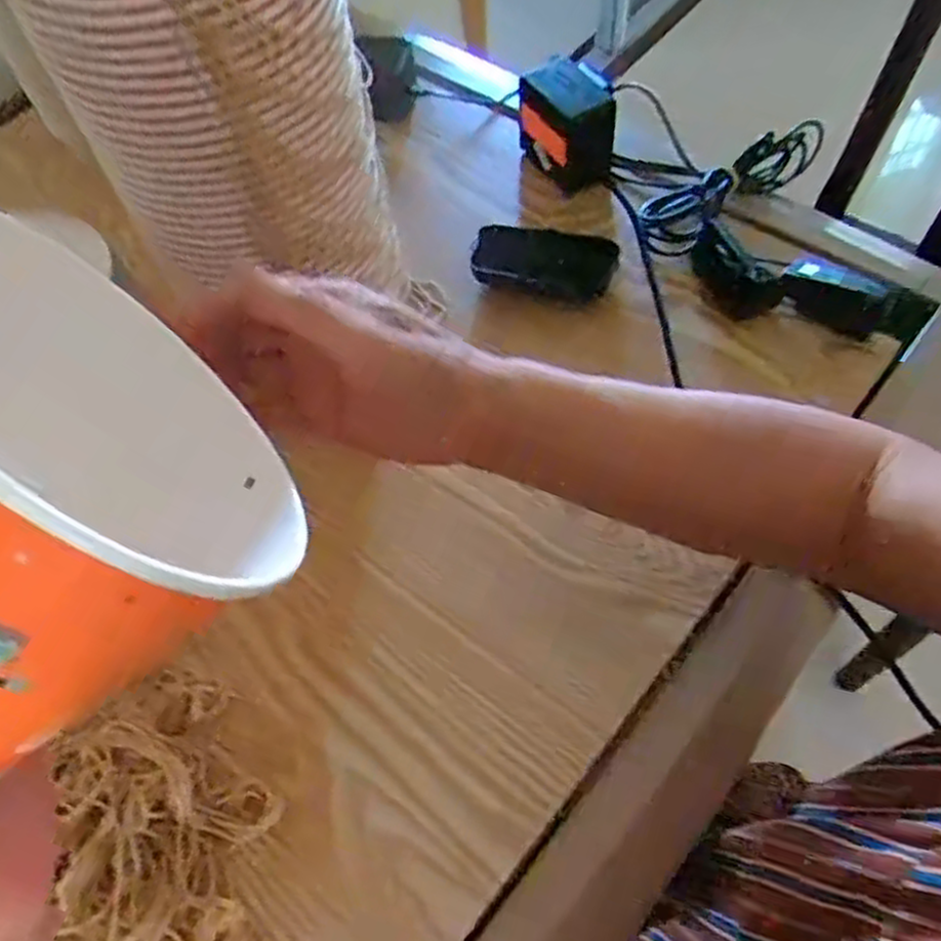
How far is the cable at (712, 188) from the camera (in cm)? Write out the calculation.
Opposite edges: (615, 175), (825, 133)
Actual size ≈ 17.5 cm
Size in pixels = sqrt((825 - 615)^2 + (175 - 133)^2) = 214 px
Focal length ≈ 770 px
Distance = focal length * actual size / size in pixels = 770 * 17.5 / 214 = 63.0 cm
